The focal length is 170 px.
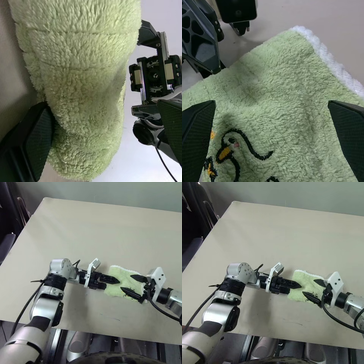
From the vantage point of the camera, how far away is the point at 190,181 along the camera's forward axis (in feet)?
0.205

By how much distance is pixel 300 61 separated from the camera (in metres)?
0.133

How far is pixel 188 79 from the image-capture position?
0.195 meters

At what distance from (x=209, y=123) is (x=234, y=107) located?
0.087ft

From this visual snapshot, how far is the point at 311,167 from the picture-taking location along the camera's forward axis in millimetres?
99

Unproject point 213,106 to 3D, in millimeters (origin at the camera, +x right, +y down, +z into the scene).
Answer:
(-34, 9, 93)

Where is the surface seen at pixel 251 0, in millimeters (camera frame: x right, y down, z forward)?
(-21, -90, 162)

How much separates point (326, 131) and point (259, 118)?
45 millimetres

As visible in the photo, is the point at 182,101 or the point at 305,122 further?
the point at 182,101

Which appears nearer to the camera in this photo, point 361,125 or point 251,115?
point 361,125

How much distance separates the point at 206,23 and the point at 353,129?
0.104 metres

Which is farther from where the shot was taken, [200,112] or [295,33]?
[295,33]

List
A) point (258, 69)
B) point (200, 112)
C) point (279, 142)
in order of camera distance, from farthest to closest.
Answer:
point (258, 69) → point (279, 142) → point (200, 112)

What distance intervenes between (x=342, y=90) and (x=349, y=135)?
0.055 metres

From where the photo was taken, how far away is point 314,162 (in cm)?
10.1

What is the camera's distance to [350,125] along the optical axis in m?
0.085

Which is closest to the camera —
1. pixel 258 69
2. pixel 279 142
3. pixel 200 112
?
pixel 200 112

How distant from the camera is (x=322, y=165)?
0.102m

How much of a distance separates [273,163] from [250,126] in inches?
0.98

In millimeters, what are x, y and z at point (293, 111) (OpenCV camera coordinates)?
(13, 13, 110)

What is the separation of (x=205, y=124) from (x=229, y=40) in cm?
18.1

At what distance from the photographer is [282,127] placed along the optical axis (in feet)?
0.338

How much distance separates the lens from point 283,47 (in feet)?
0.457
